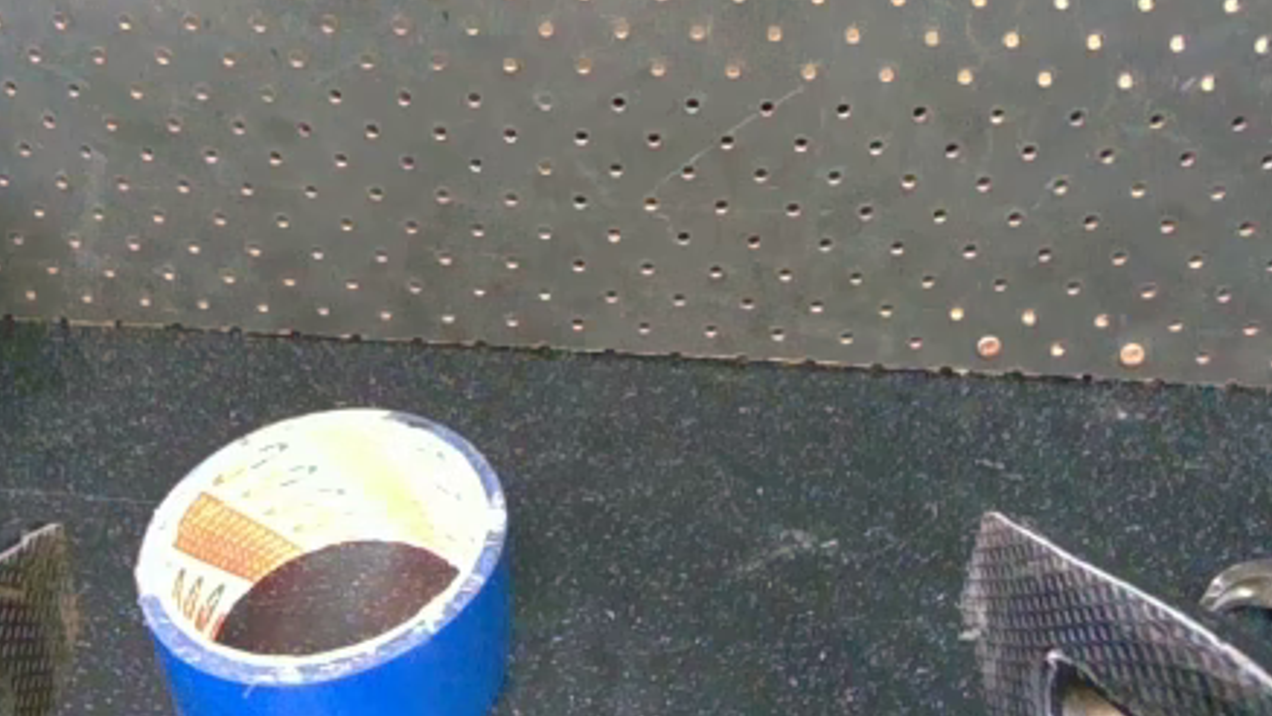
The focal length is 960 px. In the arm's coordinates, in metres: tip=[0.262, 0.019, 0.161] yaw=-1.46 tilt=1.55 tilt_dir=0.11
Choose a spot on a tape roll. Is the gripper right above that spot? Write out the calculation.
Tape roll: pixel (324, 580)
Going straight down, the gripper lands: below the image
Offset right in the image ≈ -0.063 m
Offset up in the image ≈ 0.124 m
Image right, in the arm's axes = (cos(yaw), sin(yaw)) = (cos(-1.46), sin(-1.46)) = (0.111, -0.994)
Image up, in the arm's axes = (-sin(yaw), cos(yaw)) = (0.994, 0.111)
Move = offset right × image right + offset up × image up = -0.063 × (0.111, -0.994) + 0.124 × (0.994, 0.111) = (0.116, 0.076) m
Goal = tip + move = (0.262, 0.019) + (0.116, 0.076) = (0.378, 0.095) m
Distance to move = √(0.116² + 0.076²) = 0.139 m
Lined up (within 0.02 m)? 0.139 ≥ 0.02, so no
